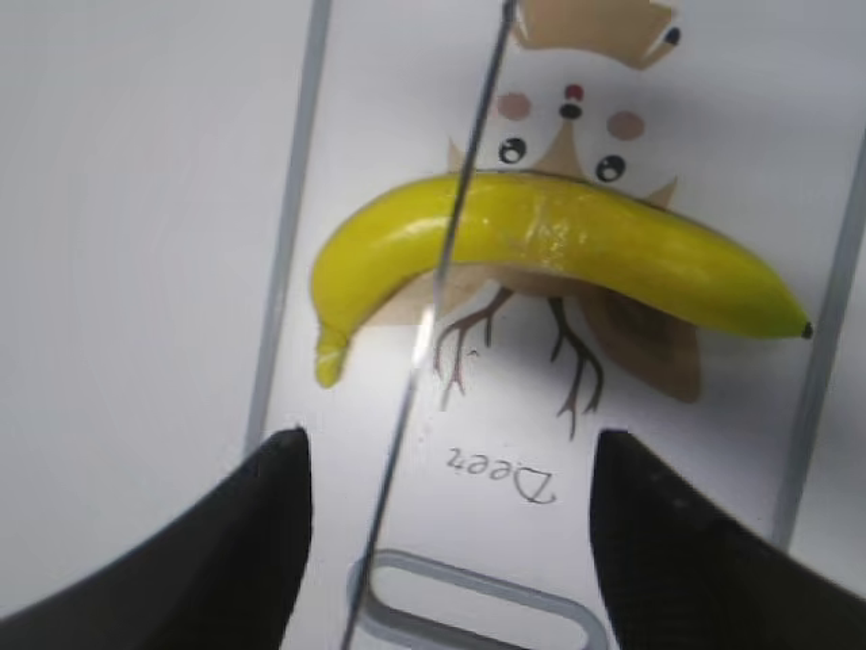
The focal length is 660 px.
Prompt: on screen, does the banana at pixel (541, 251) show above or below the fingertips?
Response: Above

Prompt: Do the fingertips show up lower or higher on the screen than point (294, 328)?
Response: Lower

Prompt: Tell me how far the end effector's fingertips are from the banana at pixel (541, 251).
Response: Approx. 5.1 in

